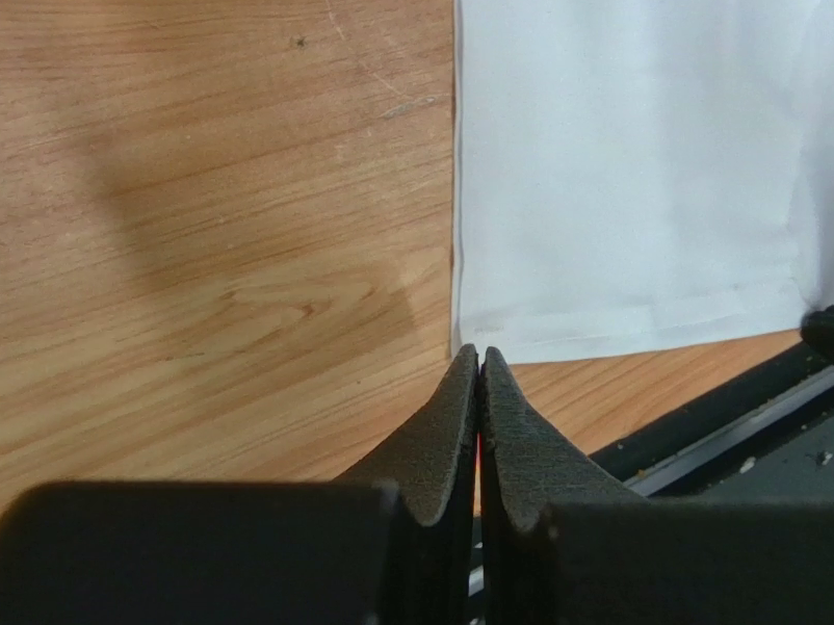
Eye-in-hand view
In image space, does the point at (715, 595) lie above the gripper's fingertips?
No.
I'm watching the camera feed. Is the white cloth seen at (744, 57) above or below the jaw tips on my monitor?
In the image, the white cloth seen at (744, 57) is above the jaw tips.
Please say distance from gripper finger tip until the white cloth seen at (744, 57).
117 mm away.
